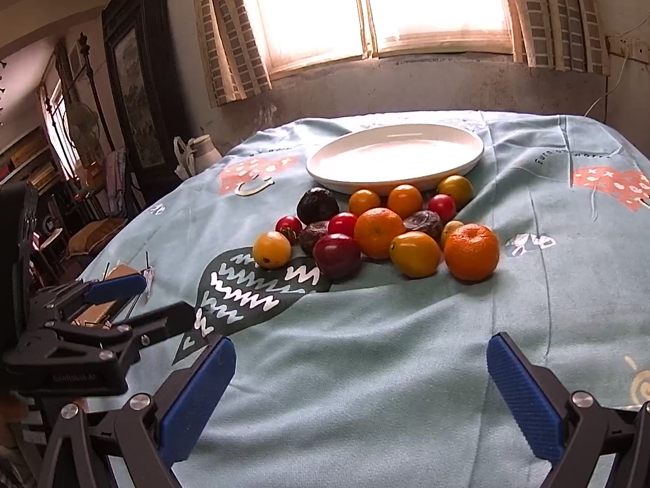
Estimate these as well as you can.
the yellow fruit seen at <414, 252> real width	4.2cm
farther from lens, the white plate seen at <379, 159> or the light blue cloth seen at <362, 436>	the white plate
